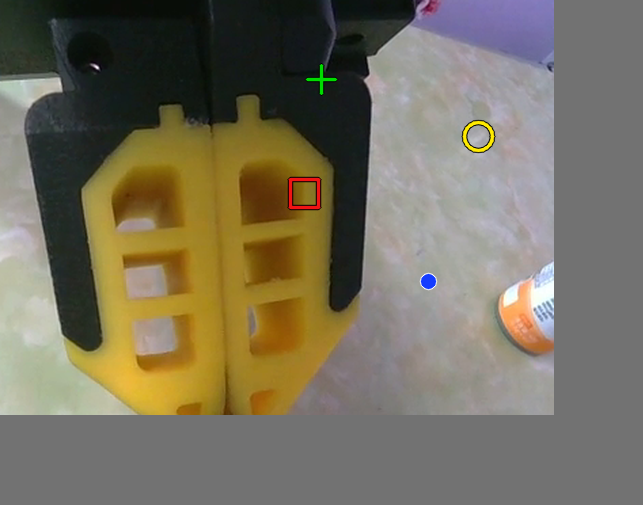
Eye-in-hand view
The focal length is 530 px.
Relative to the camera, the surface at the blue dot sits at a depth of 39.6 centimeters.
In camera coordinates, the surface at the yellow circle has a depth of 54.3 centimeters.
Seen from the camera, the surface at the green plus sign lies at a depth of 8.4 centimeters.
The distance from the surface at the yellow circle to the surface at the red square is 49.8 centimeters.
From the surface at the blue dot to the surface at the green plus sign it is 33.7 centimeters.
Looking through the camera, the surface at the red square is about 8.7 centimeters away.
